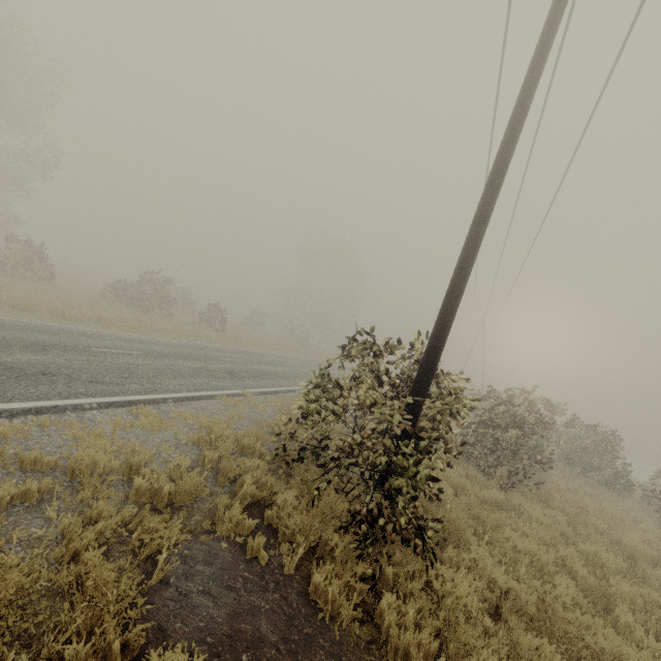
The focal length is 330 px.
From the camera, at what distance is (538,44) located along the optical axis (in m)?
5.17

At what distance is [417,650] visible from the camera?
381 centimetres

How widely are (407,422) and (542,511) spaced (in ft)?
24.8

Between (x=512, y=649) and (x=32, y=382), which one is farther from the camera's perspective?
(x=32, y=382)

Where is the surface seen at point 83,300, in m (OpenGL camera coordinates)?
(-16.01, 1.97, -21.39)

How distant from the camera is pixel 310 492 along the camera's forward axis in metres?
6.21

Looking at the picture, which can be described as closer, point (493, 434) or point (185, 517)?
point (185, 517)

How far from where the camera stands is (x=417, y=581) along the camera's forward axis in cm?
502

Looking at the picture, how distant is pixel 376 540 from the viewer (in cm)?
493

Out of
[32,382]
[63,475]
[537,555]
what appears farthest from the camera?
[32,382]

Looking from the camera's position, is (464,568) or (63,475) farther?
(464,568)

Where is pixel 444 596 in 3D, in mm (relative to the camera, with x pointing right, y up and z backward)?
(1736, -4045, -5027)

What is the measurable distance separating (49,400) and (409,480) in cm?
685

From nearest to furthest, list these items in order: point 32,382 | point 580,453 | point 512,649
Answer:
1. point 512,649
2. point 32,382
3. point 580,453

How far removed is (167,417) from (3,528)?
4246 mm

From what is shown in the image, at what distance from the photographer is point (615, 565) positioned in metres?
6.96

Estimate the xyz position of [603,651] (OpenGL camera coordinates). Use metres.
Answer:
(3.58, -4.20, -4.33)

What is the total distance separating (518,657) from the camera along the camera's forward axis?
13.2 feet

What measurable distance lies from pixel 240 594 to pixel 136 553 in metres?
1.35

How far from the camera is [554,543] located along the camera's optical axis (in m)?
7.29

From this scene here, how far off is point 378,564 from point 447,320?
3743 mm

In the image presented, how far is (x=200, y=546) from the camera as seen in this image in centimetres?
454

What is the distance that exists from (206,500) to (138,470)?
1.16m
